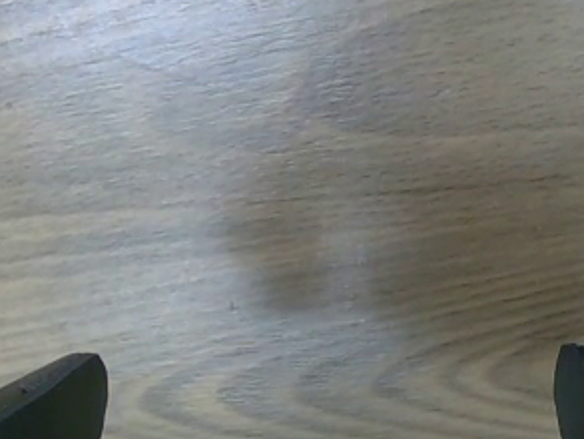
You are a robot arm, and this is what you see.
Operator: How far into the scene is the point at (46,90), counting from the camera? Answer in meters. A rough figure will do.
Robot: About 0.18 meters
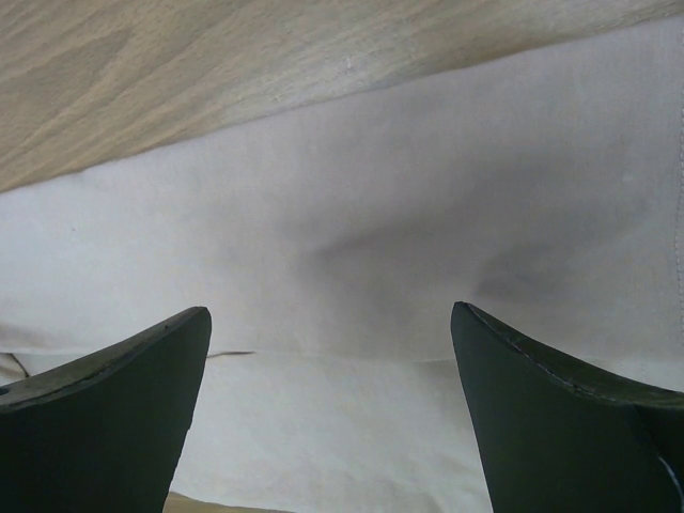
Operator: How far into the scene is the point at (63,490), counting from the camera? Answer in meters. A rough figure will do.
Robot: About 0.07 meters
